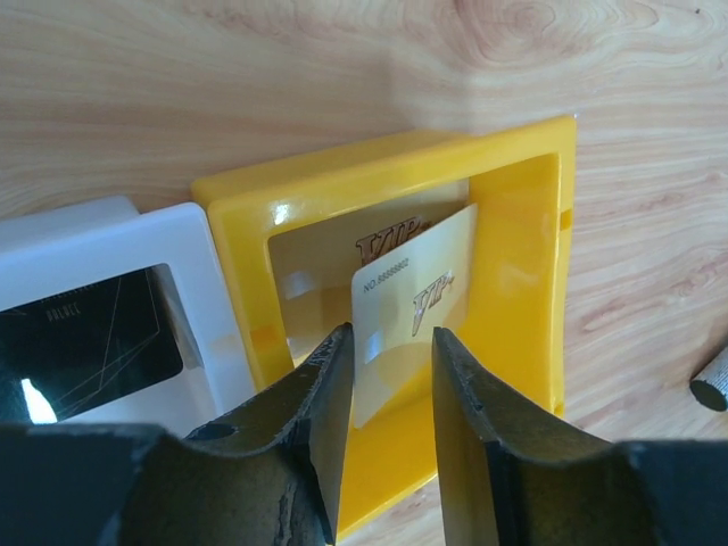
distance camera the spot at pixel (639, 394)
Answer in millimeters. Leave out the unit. 413
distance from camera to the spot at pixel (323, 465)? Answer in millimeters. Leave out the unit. 83
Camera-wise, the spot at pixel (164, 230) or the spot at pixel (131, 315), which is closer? spot at pixel (164, 230)
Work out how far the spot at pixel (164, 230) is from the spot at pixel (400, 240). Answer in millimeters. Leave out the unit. 97
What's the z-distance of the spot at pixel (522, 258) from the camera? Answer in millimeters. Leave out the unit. 184
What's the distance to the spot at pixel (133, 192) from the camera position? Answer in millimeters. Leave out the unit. 172
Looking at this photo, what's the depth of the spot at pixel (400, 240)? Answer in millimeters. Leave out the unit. 185
